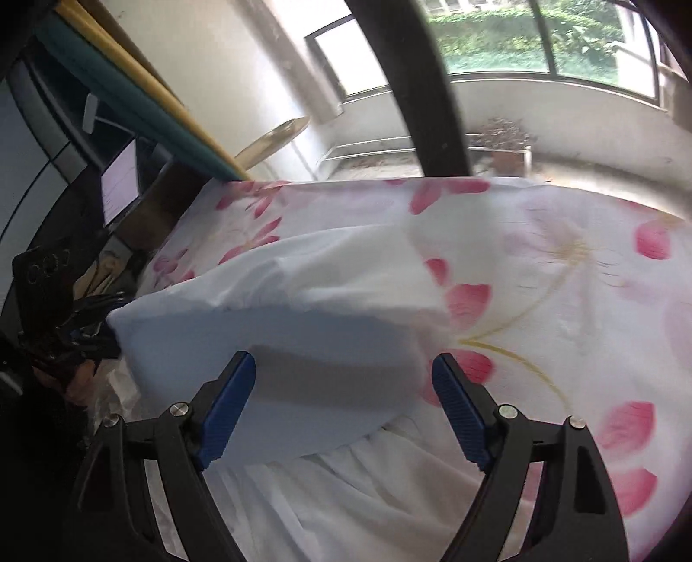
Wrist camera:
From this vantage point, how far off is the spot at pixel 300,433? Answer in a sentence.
The range from the camera to the spot at pixel 300,433 is 12.5 centimetres.
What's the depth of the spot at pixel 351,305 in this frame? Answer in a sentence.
The camera sees the spot at pixel 351,305 at a depth of 10.6 centimetres.
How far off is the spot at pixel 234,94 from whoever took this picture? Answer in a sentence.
From the look of it, the spot at pixel 234,94 is 120.9 centimetres from the camera.
